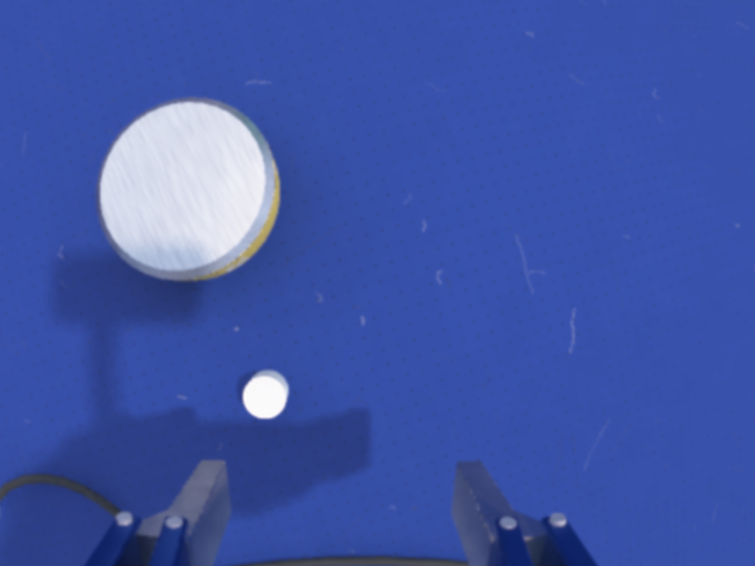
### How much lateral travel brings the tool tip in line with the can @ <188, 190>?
2.6 inches left

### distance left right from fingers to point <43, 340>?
6.5 inches left

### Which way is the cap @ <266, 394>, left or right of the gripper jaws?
Left

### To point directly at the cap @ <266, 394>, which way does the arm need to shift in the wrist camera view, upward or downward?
Up

